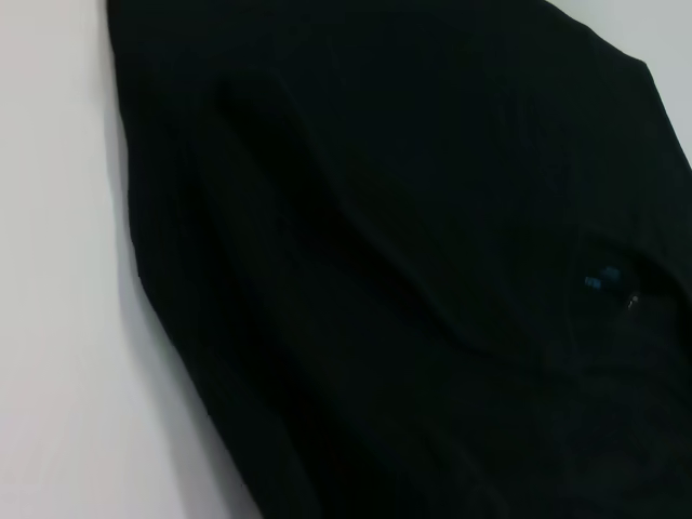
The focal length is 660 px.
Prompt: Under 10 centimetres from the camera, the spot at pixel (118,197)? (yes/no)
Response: no

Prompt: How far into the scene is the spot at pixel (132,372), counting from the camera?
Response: 18.4 centimetres

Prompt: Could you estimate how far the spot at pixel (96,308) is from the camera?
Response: 18.5 centimetres

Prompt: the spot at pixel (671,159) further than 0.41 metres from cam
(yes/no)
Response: yes

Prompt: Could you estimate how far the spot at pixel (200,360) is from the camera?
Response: 20.3 centimetres

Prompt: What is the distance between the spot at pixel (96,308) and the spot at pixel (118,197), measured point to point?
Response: 3.8 centimetres

